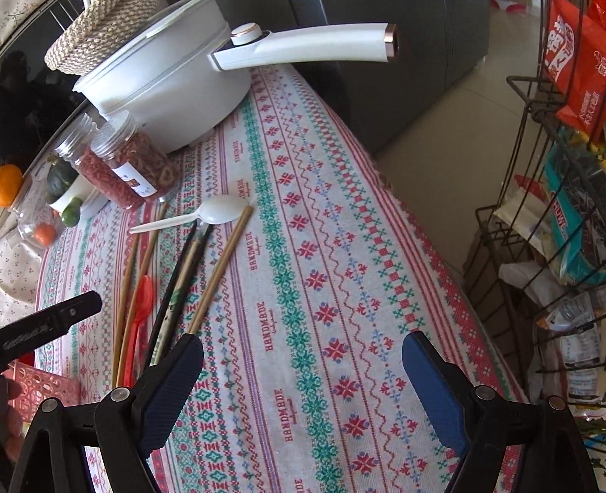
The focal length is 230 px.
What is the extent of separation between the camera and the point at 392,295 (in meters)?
0.20

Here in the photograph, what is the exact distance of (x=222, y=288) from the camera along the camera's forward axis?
9.53 inches

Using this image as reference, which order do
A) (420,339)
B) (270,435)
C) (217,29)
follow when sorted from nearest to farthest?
(420,339), (270,435), (217,29)

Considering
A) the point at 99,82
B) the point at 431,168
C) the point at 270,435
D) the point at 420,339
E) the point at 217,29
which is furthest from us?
the point at 431,168

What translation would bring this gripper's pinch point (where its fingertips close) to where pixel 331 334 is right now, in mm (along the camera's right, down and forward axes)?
(19, 21, 68)

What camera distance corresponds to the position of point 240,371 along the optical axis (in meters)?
0.20

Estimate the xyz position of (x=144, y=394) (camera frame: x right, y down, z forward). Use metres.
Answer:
(-0.047, 0.041, 0.064)

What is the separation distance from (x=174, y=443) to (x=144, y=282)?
0.542ft

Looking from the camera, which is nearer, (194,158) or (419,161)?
(194,158)

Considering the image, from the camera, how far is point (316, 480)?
0.484ft

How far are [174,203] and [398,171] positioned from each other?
50.4 cm

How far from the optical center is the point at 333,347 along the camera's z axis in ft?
0.63

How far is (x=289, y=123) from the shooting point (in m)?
0.32

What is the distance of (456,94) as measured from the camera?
2.288 feet

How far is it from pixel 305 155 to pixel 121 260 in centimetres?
25.9

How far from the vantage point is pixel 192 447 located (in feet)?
0.59

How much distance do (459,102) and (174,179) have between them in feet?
2.75

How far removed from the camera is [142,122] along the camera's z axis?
27.6 cm

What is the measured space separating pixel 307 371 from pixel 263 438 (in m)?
0.06

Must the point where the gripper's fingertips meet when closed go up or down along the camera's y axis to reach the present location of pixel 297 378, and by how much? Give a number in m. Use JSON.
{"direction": "down", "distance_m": 0.053}

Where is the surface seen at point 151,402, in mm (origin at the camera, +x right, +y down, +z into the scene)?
(-43, 42, 63)

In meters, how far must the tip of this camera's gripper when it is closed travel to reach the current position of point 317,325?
0.08

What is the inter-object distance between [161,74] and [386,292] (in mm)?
325

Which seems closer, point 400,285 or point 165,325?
point 400,285

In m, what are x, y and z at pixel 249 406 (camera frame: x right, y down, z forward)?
(-0.042, 0.115, 0.188)

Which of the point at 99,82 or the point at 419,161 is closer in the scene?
the point at 99,82

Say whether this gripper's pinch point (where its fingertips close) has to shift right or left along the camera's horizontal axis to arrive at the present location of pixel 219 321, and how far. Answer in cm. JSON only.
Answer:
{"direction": "left", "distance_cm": 7.3}
